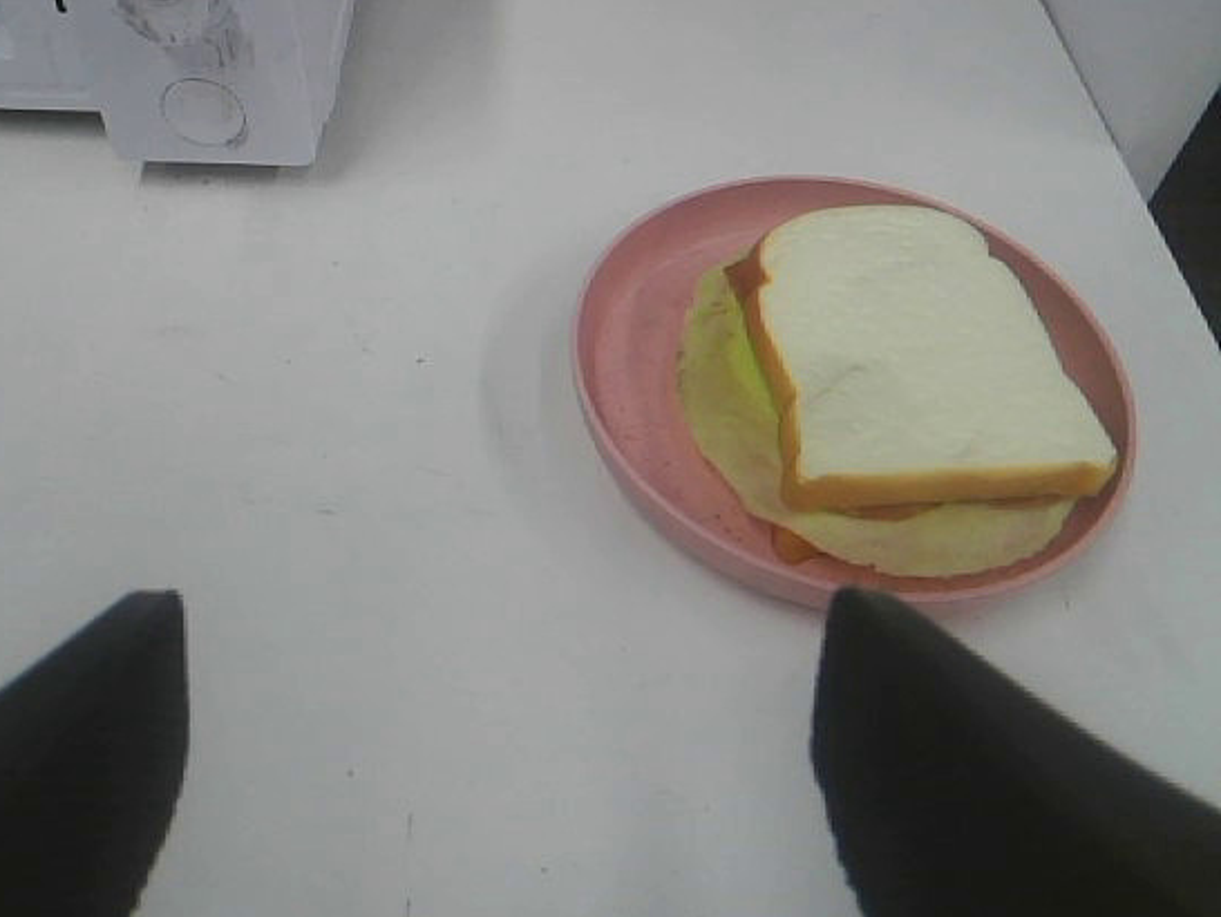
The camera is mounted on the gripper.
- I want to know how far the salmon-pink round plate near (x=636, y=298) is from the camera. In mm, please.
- Close to 472 mm.
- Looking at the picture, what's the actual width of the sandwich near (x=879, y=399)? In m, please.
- Just about 0.130 m.
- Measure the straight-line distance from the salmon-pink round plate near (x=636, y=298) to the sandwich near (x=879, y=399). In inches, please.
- I get 4.7 in.
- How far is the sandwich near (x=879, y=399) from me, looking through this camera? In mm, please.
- It's 388 mm away.
